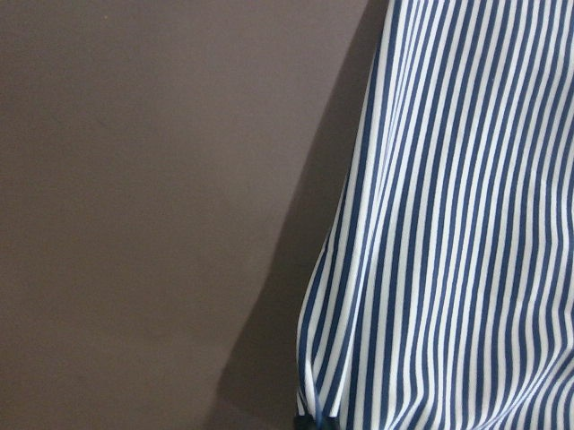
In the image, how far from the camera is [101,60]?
18.5 cm

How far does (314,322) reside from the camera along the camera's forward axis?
7.15 inches

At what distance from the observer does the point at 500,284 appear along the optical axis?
21.2 cm

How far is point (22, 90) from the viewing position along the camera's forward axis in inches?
7.10

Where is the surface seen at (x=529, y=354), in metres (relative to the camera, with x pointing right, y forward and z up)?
(0.120, 0.205, -0.068)

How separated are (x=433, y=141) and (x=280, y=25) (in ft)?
0.30

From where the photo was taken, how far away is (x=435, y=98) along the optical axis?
0.680ft

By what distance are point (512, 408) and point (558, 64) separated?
176 mm

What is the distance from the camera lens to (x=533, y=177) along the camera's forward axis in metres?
0.21

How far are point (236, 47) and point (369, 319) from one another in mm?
141

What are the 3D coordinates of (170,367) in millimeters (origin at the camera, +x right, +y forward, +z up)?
(-53, 188, -68)

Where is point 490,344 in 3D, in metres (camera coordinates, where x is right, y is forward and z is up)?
(0.101, 0.207, -0.063)

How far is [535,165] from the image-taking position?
0.22 metres

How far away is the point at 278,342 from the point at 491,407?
0.356 ft

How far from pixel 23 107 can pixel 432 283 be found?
0.20 meters

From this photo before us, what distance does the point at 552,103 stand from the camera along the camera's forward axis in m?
0.21

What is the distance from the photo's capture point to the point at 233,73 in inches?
7.60

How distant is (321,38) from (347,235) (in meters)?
0.09
